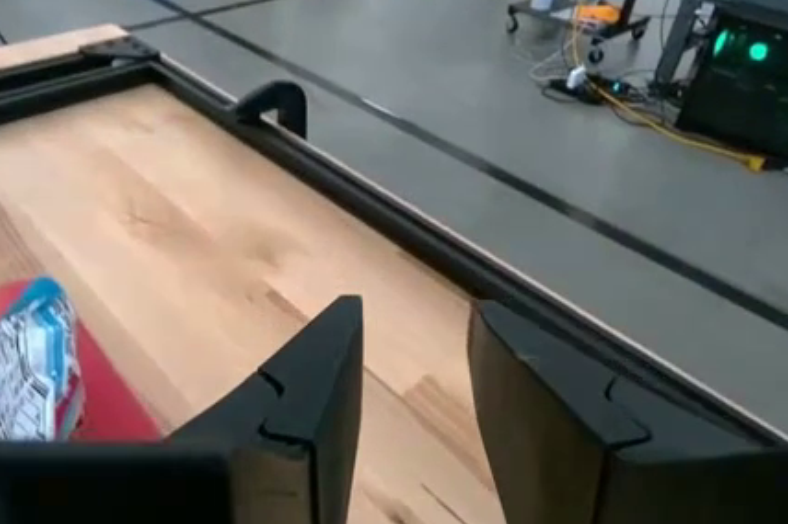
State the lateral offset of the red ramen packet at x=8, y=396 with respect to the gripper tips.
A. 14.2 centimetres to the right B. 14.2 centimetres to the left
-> B
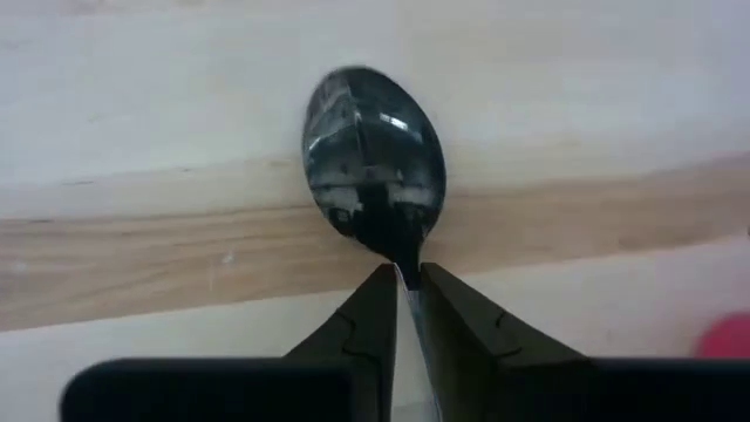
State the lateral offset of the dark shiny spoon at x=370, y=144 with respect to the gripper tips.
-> 1.2 centimetres to the left.
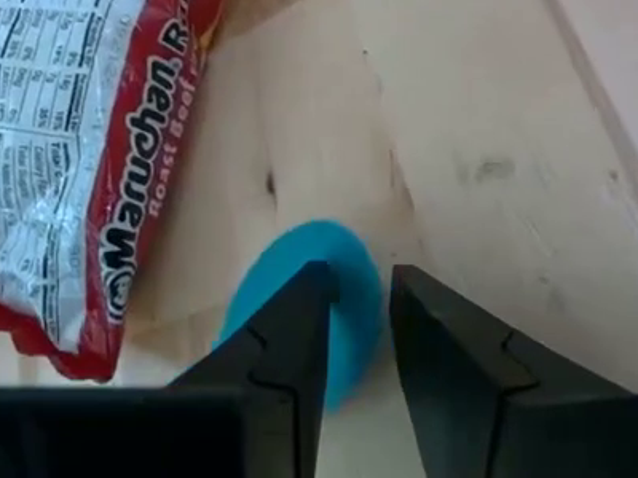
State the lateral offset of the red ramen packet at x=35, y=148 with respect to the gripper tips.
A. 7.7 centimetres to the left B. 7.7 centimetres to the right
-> A
